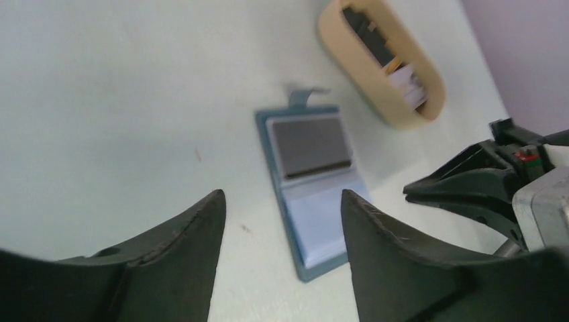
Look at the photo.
### How far is the spot at x=303, y=42 from me, looking through this camera? No need to be exact.
0.32 metres from the camera.

### How far is the spot at x=89, y=123 from me, looking through this camera? No need to be exact.
0.20 metres from the camera.

### How far is the spot at x=70, y=203 from me, looking through this camera? No need to be exact.
0.18 metres from the camera.

### How far is the spot at x=199, y=89 from me, looking through this camera? No need to be exact.
0.25 metres from the camera.

### How far is the spot at x=396, y=41 from me, looking through this camera? No need to be exact.
0.37 metres from the camera.

### How far is the spot at x=354, y=103 from me, looking through this camera? No need to be exact.
0.34 metres from the camera.

### Work out how far the spot at x=27, y=240 is from the camera's viewpoint. No need to be exact.
0.17 metres from the camera.

